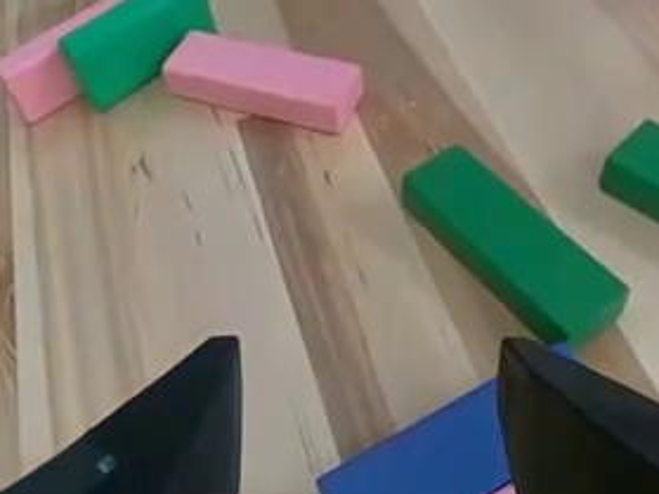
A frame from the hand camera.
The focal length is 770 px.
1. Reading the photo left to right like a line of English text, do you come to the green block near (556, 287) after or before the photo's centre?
after
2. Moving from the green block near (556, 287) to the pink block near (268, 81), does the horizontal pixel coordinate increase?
no
